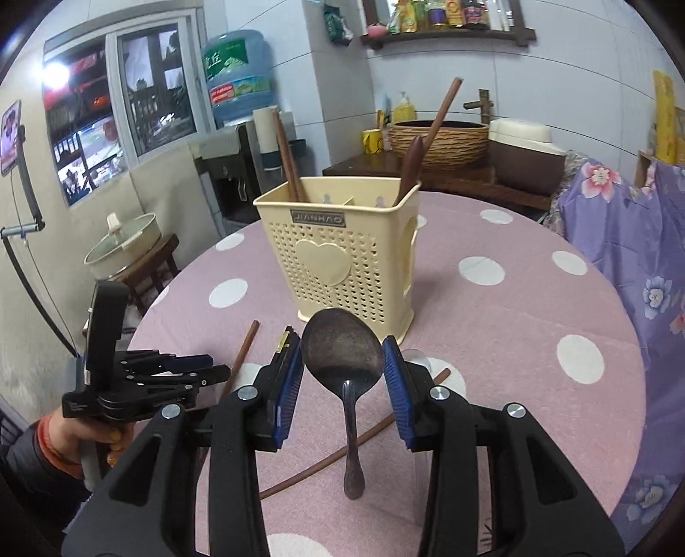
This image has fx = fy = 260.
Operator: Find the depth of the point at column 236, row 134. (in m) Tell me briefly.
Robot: Looks like 0.762 m.
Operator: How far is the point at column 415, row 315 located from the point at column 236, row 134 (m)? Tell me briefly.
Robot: 0.844 m or so.
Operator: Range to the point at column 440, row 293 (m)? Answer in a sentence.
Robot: The camera is 0.317 m from the point at column 440, row 293.
